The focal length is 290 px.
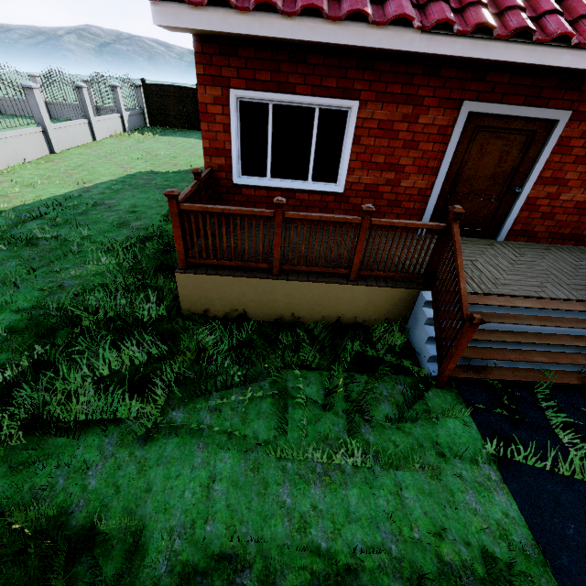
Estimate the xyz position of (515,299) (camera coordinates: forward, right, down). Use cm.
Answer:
(423, 321, 10)

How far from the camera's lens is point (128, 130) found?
55.9 feet

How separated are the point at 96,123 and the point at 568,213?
18.6 m

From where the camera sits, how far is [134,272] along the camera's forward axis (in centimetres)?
533

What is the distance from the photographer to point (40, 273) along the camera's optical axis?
5129mm

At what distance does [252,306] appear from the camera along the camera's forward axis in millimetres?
4414

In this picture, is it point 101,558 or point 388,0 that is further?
point 388,0

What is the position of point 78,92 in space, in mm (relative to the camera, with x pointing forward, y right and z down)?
(13180, -9658, -9040)

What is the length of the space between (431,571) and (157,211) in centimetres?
848

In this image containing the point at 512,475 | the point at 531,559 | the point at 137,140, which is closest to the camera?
the point at 531,559

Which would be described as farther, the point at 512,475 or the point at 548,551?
the point at 512,475

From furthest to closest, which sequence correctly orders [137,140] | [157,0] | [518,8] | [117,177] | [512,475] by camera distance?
[137,140] → [117,177] → [518,8] → [157,0] → [512,475]

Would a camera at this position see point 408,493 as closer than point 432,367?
Yes

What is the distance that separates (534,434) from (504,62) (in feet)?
15.7

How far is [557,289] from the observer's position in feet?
14.7

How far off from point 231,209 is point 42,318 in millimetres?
3243

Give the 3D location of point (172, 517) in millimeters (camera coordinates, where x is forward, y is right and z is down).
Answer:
(2455, -1009, 1884)

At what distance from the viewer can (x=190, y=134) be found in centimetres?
1816

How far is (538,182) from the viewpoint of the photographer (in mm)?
5277

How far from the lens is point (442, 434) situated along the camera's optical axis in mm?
3232

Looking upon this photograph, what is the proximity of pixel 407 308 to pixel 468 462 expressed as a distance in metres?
2.07

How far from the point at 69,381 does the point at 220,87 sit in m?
4.59

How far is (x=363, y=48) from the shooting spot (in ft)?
13.1
